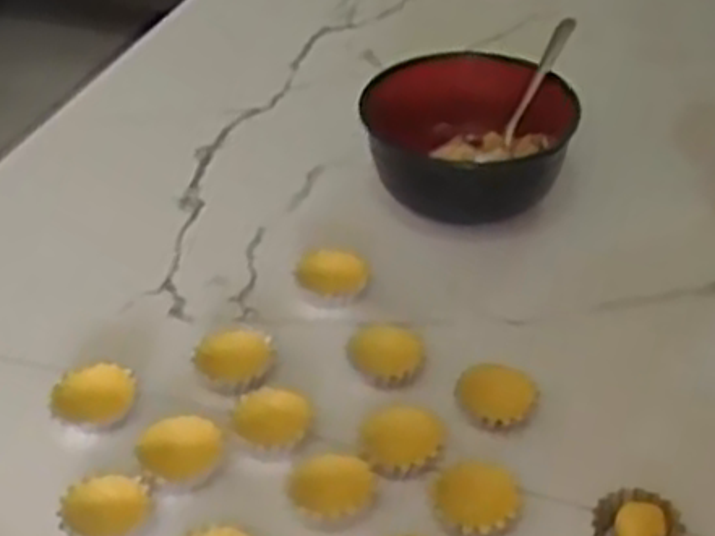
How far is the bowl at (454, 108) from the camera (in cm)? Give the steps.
Edges: (359, 117), (580, 117)
Real span ~ 14.8 cm
Apparent span = 580 - 359 = 221 px
Focal length ~ 1130 px
Distance = focal length * real span / apparent span = 1130 * 14.8 / 221 = 75.7 cm
